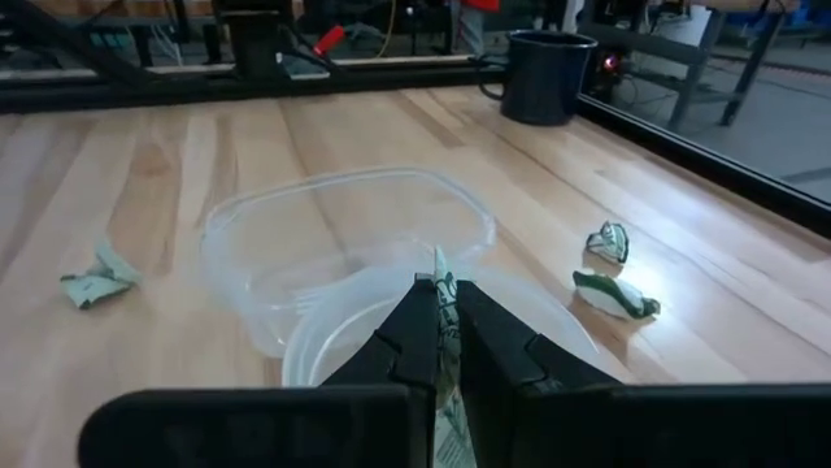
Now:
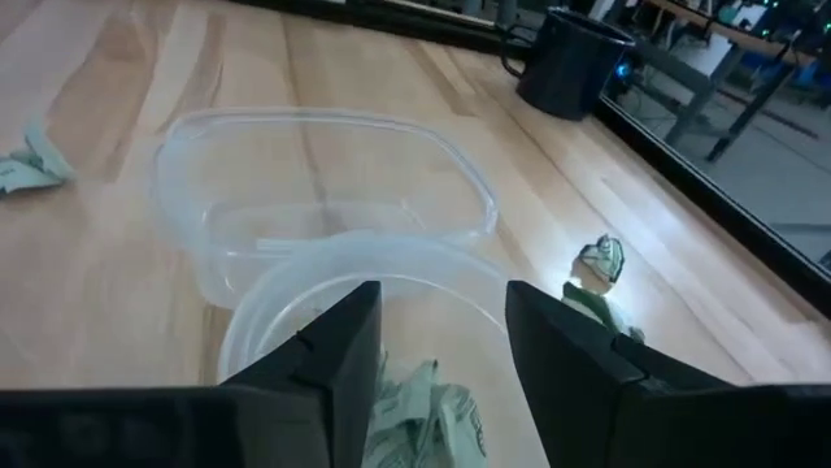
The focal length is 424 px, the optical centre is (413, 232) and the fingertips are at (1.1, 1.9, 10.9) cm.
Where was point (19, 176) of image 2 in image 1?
[97, 287]
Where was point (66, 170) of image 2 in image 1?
[132, 274]
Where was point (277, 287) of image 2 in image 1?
[315, 326]
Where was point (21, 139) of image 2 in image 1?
[93, 257]
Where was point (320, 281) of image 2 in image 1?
[350, 315]
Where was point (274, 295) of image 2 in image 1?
[315, 332]
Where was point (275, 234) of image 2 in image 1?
[308, 285]
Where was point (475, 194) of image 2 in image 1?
[473, 213]
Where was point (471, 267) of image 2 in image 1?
[478, 274]
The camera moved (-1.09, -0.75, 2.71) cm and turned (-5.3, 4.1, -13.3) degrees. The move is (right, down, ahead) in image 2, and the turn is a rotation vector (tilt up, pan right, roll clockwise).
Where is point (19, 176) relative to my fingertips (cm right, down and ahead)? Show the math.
Same point in image 1: (97, 287)
Lens distortion: small
Without the rotation = (97, 287) rotated by (5.3, -4.1, 13.3) degrees = (47, 168)
Parallax in x = 47 − 19 = 28 px
Pixels from centre = 47 − 413 = -366 px
Depth = (focal length × move right − pixels from centre × move ahead) / parallax = (424 × (-1.09) − (-366) × 2.71) / 28 = (-462.16 − (-991.86)) / 28 = 529.7 / 28 = 18.9 cm
Right of the camera ≈ -17.8 cm
Down from the camera ≈ -2.5 cm
Offset = (right, down, depth) − fingertips = (-17.8, -2.5, 18.9) − (1.1, 1.9, 10.9) = (-18.9, -4.4, 8.0) cm
Between the fingers? no
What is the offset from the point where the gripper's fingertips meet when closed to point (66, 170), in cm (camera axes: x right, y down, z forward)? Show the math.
Same point in image 1: (132, 274)
Lens distortion: small
Without the rotation = (132, 274) rotated by (5.3, -4.1, 13.3) degrees = (88, 163)
Parallax in x = 88 − 66 = 22 px
Pixels from centre = 88 − 413 = -325 px
Depth = (focal length × move right − pixels from centre × move ahead) / parallax = (424 × (-1.09) − (-325) × 2.71) / 22 = (-462.16 − (-880.75)) / 22 = 418.59 / 22 = 19.0 cm
Right of the camera ≈ -15.7 cm
Down from the camera ≈ -2.8 cm
Offset = (right, down, depth) − fingertips = (-15.7, -2.8, 19.0) − (1.1, 1.9, 10.9) = (-16.8, -4.7, 8.1) cm
Between the fingers? no
